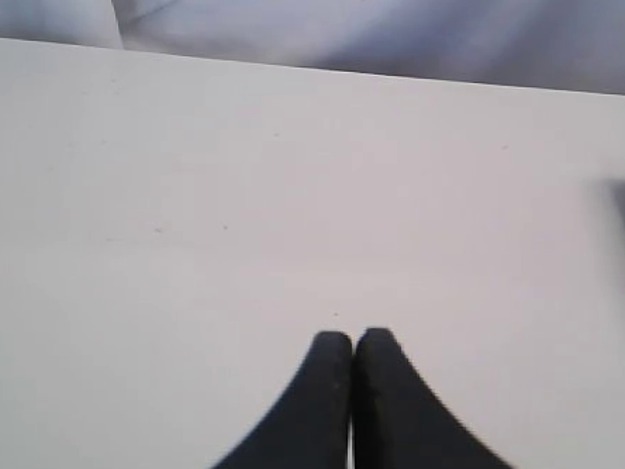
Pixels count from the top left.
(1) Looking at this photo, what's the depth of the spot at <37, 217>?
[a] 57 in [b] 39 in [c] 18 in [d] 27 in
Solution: [c]
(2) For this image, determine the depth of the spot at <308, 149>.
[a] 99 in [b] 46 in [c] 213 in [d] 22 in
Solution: [d]
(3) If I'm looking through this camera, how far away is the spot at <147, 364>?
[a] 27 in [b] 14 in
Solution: [b]
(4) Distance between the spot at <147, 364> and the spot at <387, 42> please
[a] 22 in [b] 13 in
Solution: [a]
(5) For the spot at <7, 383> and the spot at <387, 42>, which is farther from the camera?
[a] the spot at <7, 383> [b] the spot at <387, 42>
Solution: [b]
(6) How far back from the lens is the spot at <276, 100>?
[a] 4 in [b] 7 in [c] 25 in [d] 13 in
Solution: [c]
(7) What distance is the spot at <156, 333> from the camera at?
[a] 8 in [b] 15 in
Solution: [b]
